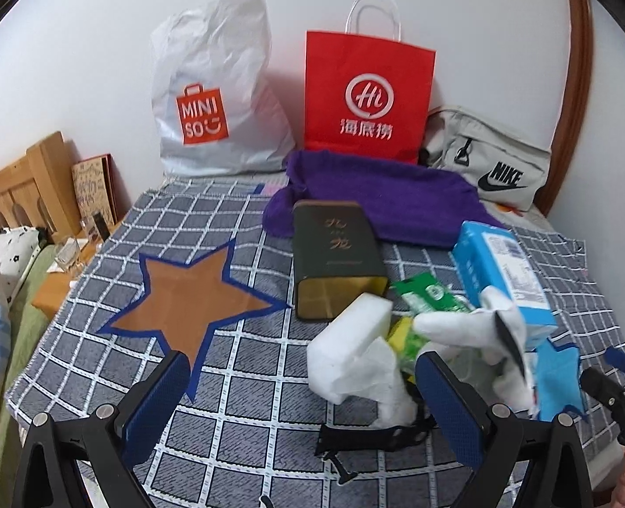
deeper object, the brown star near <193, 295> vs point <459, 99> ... Point <459, 99>
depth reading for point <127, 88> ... 18 inches
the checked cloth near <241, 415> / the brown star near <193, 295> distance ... 5 inches
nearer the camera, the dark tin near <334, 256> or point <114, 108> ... The dark tin near <334, 256>
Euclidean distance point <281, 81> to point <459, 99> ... 16 inches
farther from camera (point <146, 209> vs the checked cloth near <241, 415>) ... Point <146, 209>
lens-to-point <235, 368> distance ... 8 inches
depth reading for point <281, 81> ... 19 inches
